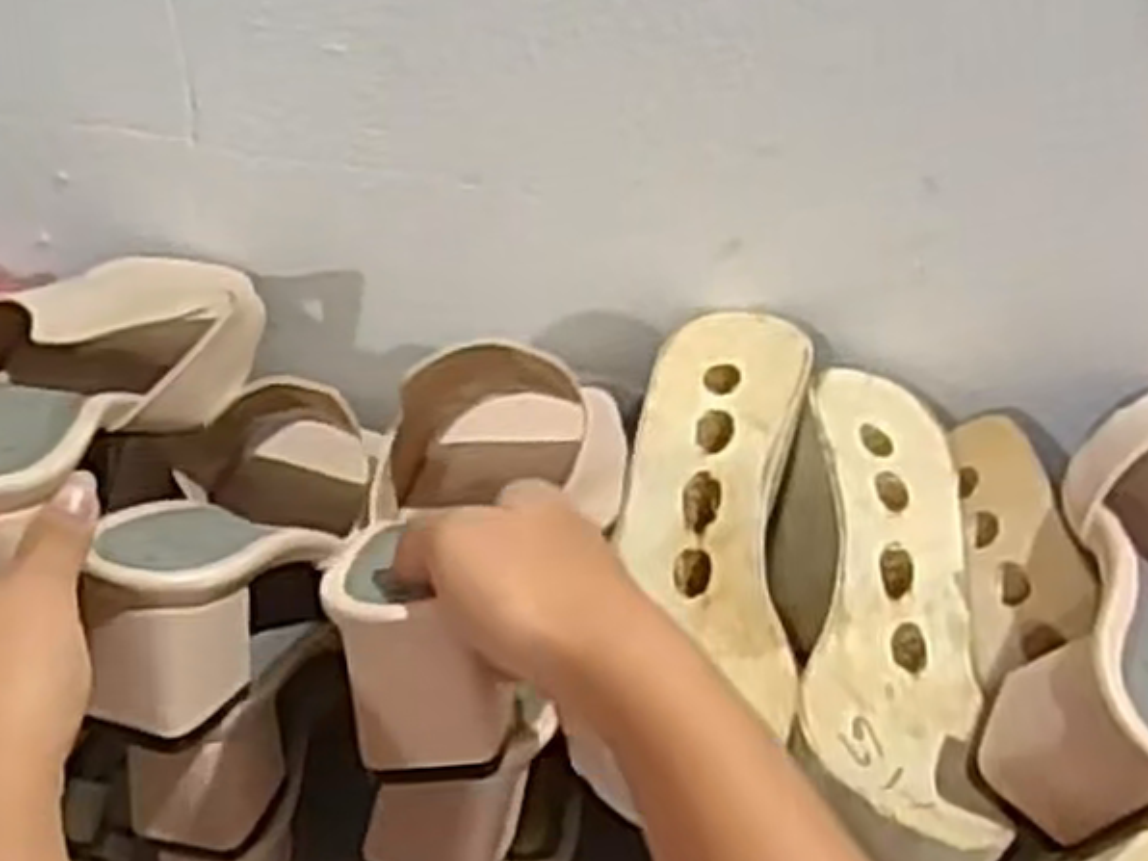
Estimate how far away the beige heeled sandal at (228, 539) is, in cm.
57.6
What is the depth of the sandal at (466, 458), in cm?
54.1
